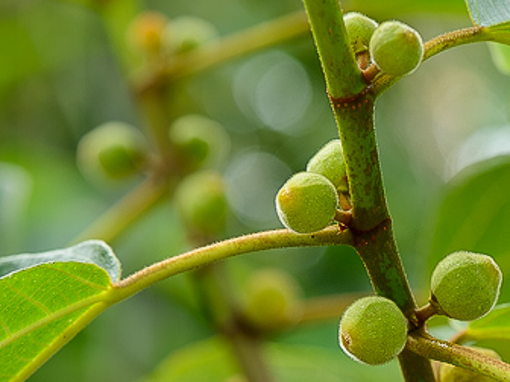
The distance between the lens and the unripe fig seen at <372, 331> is 22 cm.
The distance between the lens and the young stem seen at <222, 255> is 22 cm.
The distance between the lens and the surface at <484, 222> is 35 cm.
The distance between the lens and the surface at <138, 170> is 38 cm.
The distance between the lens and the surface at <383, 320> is 22 cm.
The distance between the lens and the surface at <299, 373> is 40 cm.
